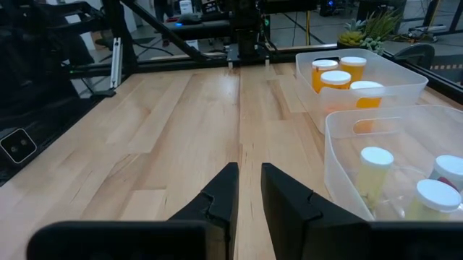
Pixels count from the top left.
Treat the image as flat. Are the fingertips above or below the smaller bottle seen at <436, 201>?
above
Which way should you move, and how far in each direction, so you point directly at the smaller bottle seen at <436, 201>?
right 5.4 inches and down 2.0 inches
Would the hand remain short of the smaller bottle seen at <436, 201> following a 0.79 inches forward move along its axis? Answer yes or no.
yes
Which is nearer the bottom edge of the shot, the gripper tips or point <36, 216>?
point <36, 216>
